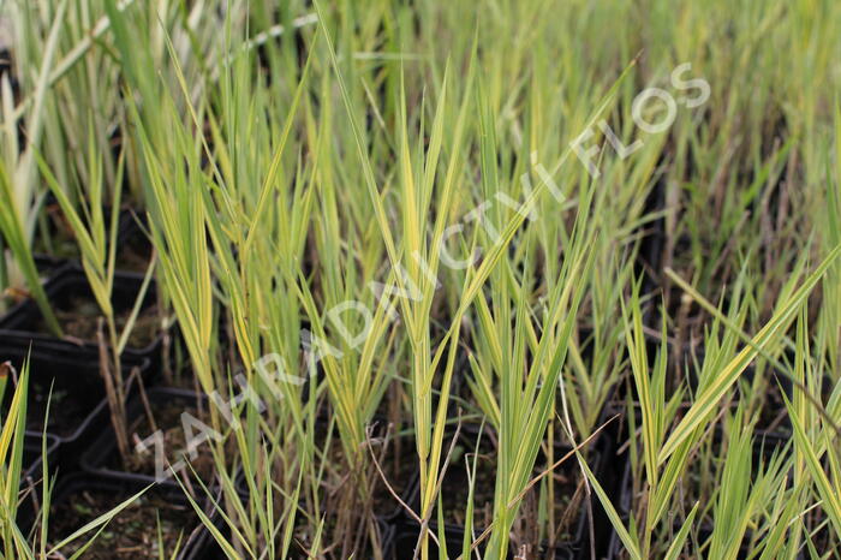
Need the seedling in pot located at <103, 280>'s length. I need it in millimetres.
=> 250
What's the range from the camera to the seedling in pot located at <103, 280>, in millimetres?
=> 1134
